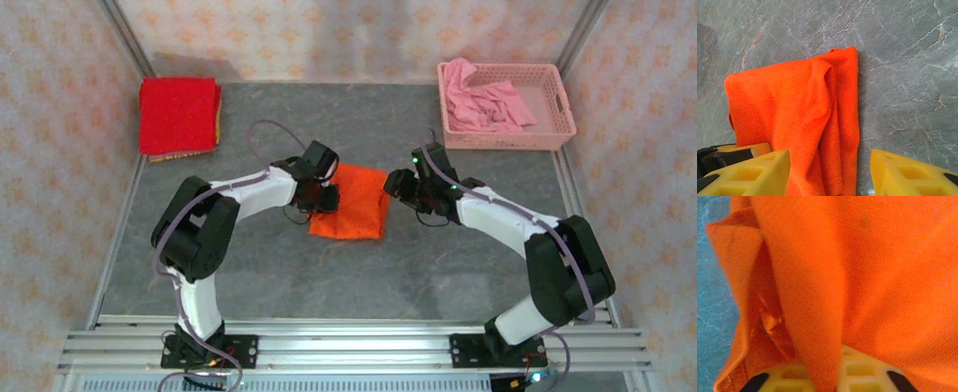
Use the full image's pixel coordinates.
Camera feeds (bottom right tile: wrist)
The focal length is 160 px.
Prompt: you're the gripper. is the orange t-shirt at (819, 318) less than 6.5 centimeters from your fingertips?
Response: Yes

